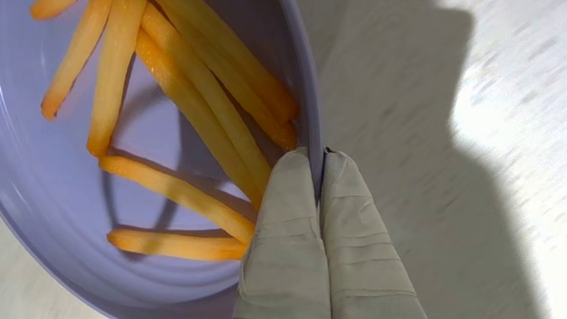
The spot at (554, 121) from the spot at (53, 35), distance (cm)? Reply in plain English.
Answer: The Euclidean distance from the spot at (554, 121) to the spot at (53, 35) measures 23 cm.
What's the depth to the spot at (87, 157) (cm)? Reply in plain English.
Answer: From the lens, the spot at (87, 157) is about 20 cm away.
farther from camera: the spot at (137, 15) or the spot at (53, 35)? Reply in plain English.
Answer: Of the spot at (137, 15) and the spot at (53, 35), the one with the larger depth is the spot at (53, 35).
